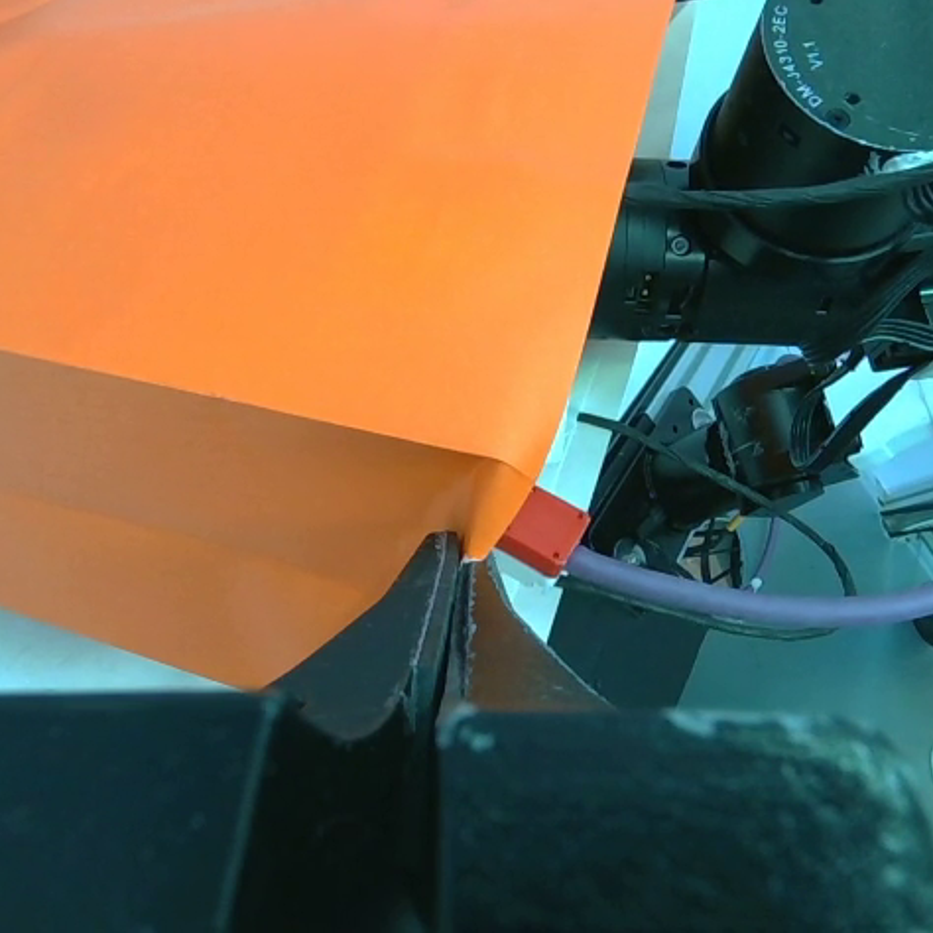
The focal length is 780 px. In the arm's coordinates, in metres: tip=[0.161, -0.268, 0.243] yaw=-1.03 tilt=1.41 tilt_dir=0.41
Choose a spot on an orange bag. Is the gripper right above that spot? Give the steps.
Orange bag: at (333, 317)
Going straight down, the gripper lands at: (135, 712)
Offset right in the picture ~ -0.031 m (as if seen from straight overhead; perspective puts the point's pixel right of the landing spot)
Offset up in the picture ~ 0.044 m
Picture right, in the arm's axes = (cos(yaw), sin(yaw)) = (cos(-1.03), sin(-1.03)) = (0.515, -0.857)
Picture up, in the arm's axes = (-sin(yaw), cos(yaw)) = (0.857, 0.515)
Move = offset right * picture right + offset up * picture up = -0.031 * (0.515, -0.857) + 0.044 * (0.857, 0.515) = (0.022, 0.049) m
New position = tip + move = (0.161, -0.268) + (0.022, 0.049) = (0.183, -0.219) m
Length of the move = sqrt(0.022**2 + 0.049**2) = 0.054 m
Lined up (within 0.02 m)? 0.054 >= 0.02, so no
